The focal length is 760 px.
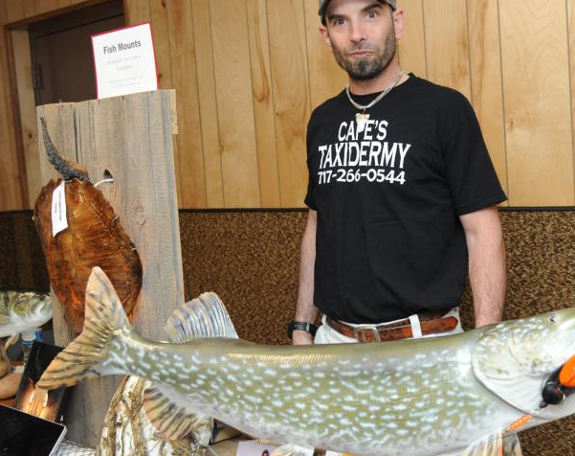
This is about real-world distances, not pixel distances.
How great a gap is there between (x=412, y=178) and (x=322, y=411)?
2.42 feet

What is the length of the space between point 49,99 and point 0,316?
7.31 ft

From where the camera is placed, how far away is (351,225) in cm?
163

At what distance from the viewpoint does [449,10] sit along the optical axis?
2243 mm

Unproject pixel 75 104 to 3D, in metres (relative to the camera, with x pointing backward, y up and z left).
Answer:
(-1.76, 0.28, 0.49)

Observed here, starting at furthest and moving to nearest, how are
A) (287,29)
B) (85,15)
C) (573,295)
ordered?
(85,15), (287,29), (573,295)

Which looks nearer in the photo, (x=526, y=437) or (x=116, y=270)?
(x=116, y=270)

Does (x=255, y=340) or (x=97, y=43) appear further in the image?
(x=255, y=340)

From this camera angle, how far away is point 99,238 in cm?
163

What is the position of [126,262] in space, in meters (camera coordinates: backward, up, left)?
(-1.60, -0.07, 0.34)

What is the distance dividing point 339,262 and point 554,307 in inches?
29.4

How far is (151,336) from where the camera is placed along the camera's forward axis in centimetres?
160

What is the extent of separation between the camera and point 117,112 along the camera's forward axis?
5.37 ft

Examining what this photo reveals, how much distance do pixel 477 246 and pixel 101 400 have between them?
35.6 inches

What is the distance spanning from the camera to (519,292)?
6.96 feet

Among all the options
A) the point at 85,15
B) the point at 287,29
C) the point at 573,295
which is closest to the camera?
the point at 573,295

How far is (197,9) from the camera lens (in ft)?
10.1

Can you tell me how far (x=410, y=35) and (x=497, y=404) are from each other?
1.68m

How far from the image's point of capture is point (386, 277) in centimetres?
158

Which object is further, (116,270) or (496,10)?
(496,10)

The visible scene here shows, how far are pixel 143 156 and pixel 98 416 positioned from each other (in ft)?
2.00

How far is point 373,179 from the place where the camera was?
5.24 feet

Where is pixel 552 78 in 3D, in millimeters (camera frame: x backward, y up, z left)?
(-2039, 402, -711)
